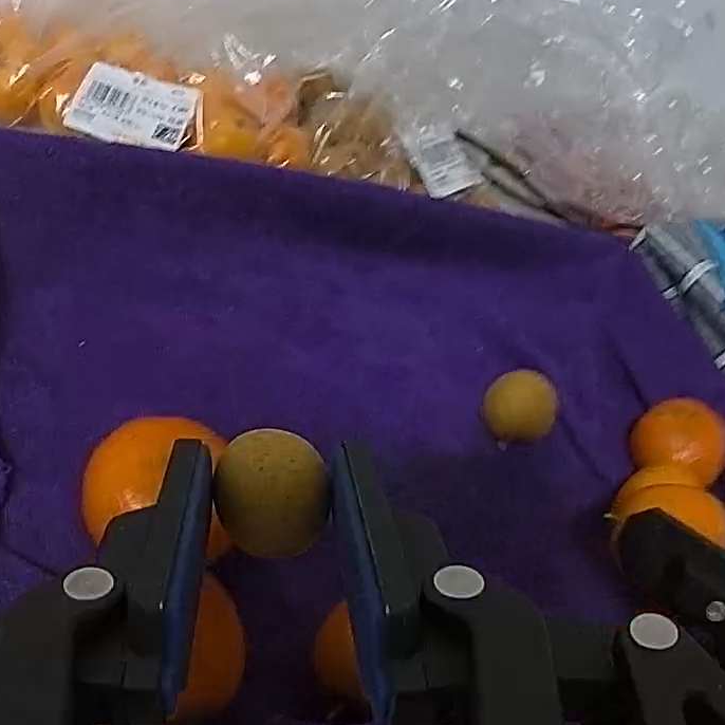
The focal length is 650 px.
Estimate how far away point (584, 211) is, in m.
0.34
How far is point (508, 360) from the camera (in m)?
0.26
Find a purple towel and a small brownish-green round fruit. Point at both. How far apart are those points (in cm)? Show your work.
Purple towel: at (89, 287), depth: about 22.1 cm
Small brownish-green round fruit: at (271, 478), depth: about 11.7 cm
Difference in the image plane: about 7.3 cm
Depth difference = 22.1 - 11.7 = 10.4 cm
Distance = sqrt(difference in the image plane^2 + depth difference^2) = sqrt(7.3^2 + 10.4^2) = 12.7 cm
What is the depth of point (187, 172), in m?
0.24
